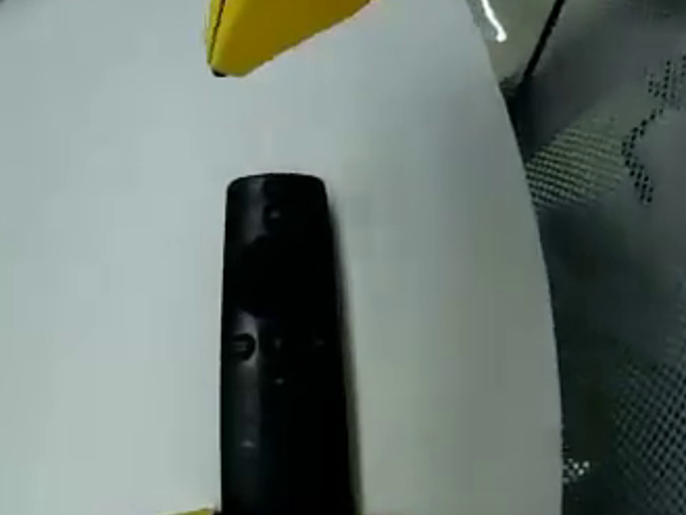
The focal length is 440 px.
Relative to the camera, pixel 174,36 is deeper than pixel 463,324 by 79 millimeters.
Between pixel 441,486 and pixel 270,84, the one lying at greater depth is pixel 270,84.
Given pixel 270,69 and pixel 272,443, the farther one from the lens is pixel 270,69.
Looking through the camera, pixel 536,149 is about 212 millimeters away.
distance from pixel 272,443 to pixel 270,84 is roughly 172 millimeters
